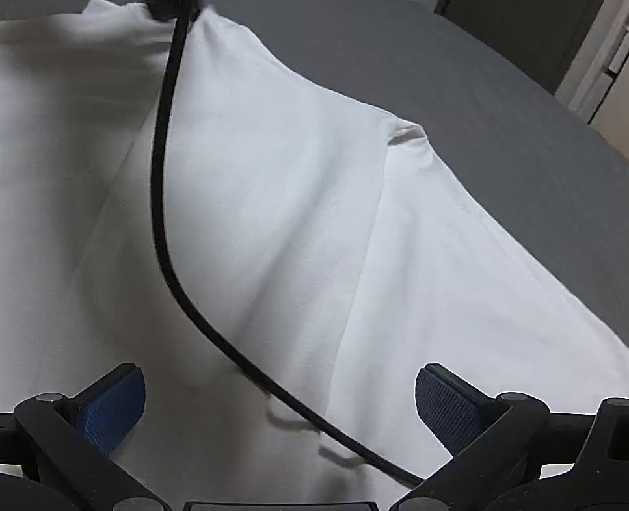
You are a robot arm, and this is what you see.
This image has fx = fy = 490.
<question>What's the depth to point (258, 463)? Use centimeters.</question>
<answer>18.0 cm</answer>
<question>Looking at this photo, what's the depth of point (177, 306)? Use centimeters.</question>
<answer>22.0 cm</answer>
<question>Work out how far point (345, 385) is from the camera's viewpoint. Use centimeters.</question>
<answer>21.7 cm</answer>
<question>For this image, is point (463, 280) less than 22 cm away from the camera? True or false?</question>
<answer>false</answer>
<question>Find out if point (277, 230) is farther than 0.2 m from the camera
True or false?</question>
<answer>true</answer>
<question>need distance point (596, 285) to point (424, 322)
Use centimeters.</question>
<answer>20.5 cm</answer>
